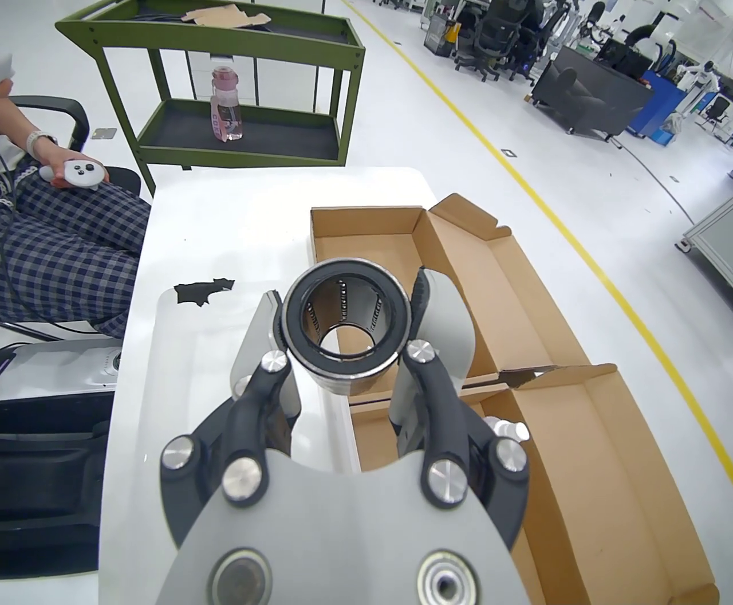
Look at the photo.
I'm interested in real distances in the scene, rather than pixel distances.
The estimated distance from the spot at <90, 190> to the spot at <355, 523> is seventy-seven centimetres.
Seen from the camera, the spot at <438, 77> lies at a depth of two hundred ninety-four centimetres.
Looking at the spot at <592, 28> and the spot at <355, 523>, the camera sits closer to the spot at <355, 523>.
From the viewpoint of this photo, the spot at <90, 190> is fifty-four centimetres away.
